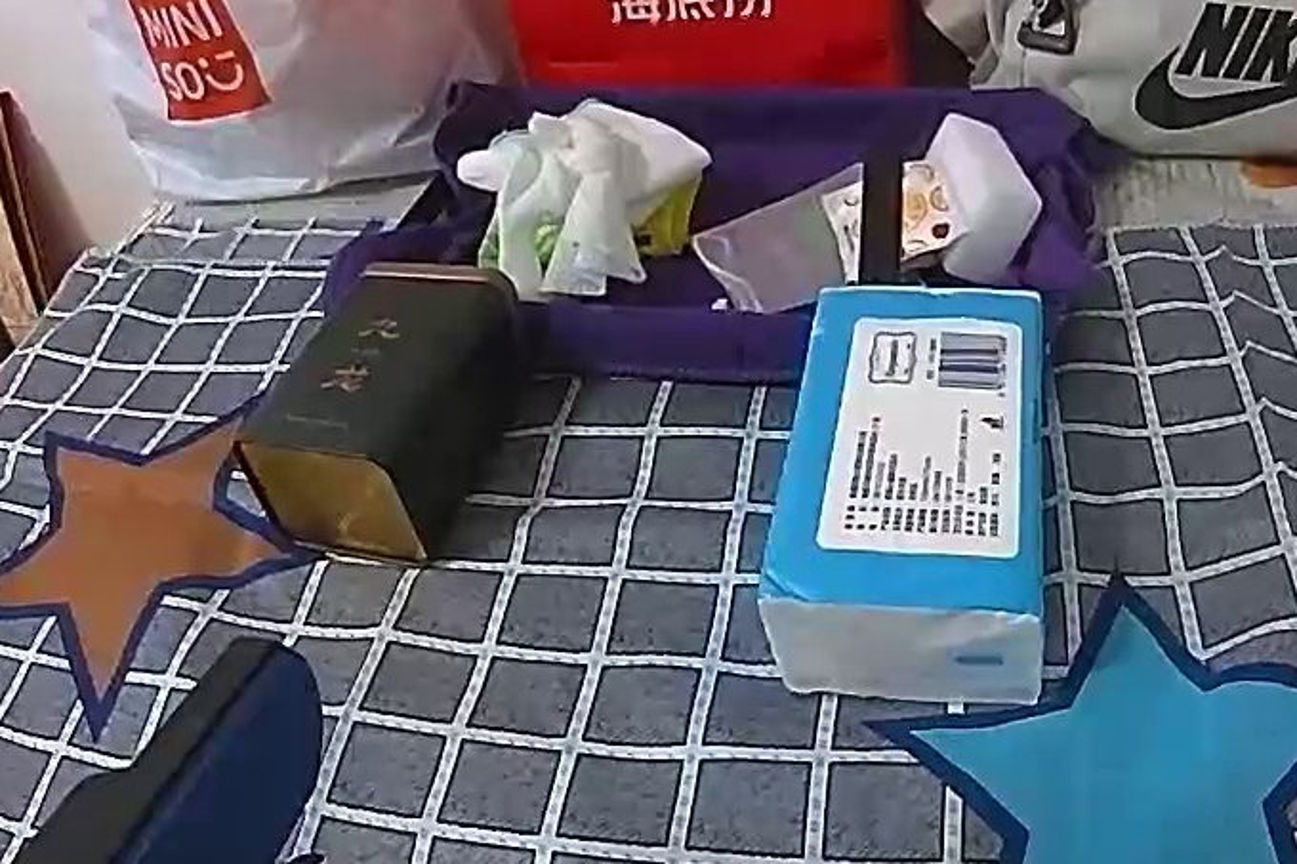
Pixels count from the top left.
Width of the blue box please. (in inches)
~3.5 inches.
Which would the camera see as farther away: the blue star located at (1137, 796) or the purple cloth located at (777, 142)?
The purple cloth.
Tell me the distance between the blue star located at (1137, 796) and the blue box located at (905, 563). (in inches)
~4.2 inches.
